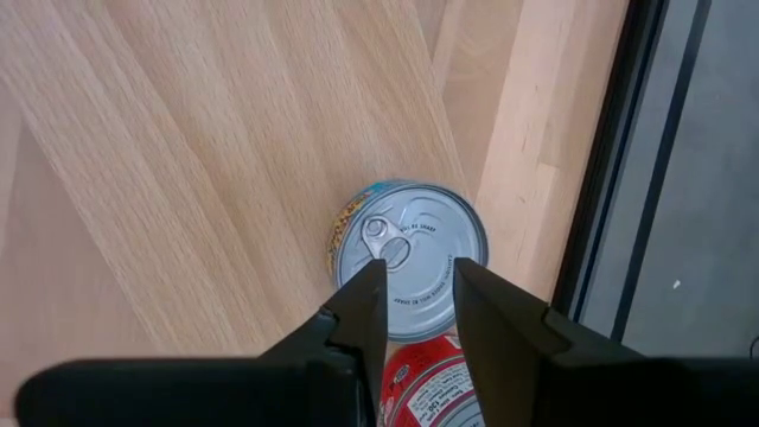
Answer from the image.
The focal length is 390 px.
[request] in the photo, does the silver-lidded tin @ (409, 224) have to go down or up to get to the tuna tin @ (428, 397)?
[a] up
[b] down
[reply] [b]
[request] is the tuna tin @ (428, 397) on the right or left of the robot hand in this shot?
[a] left
[b] right
[reply] [b]
